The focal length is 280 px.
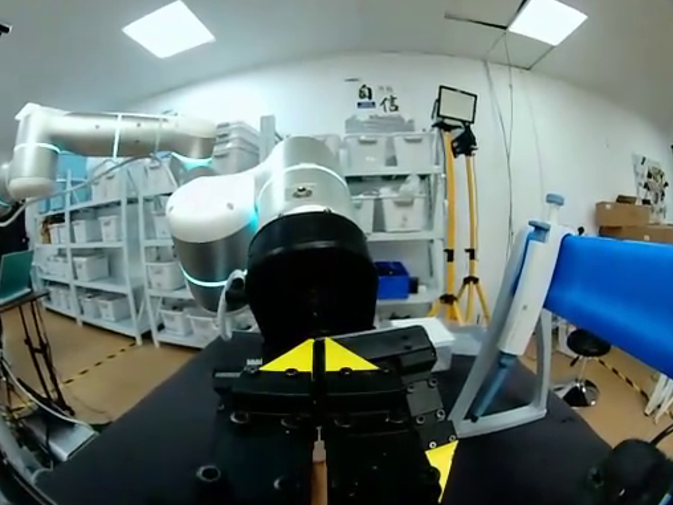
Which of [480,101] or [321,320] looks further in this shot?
[480,101]

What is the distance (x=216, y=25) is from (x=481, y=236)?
282.4cm

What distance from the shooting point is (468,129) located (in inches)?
63.58

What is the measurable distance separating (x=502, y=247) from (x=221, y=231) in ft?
8.32

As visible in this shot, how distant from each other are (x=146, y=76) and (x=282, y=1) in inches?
65.27

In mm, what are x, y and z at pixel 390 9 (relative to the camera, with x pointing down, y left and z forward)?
(-1801, -438, 1479)

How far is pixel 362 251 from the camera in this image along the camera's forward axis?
0.13 m

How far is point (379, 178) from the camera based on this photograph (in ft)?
6.90

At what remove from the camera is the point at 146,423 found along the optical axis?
0.29 meters

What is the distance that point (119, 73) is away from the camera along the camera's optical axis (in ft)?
5.54

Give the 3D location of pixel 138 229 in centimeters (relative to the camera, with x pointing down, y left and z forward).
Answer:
(-21.1, 201.0, 232.6)

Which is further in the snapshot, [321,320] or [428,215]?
[428,215]

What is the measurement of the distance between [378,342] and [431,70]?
2751mm

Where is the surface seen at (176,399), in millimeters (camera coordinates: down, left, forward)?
(253, 264, 368)

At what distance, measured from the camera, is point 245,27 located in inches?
62.84

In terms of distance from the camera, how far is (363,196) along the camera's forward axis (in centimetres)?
166.3

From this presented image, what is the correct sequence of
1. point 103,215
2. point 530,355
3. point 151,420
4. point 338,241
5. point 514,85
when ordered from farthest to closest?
1. point 103,215
2. point 514,85
3. point 530,355
4. point 151,420
5. point 338,241

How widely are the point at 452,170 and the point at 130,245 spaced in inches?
112.93

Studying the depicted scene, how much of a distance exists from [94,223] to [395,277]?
301.8 cm

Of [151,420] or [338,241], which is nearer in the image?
[338,241]

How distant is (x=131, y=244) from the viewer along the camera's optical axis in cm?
222.7

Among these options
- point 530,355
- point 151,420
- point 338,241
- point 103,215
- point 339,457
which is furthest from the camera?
point 103,215

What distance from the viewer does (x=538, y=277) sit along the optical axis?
19.0cm
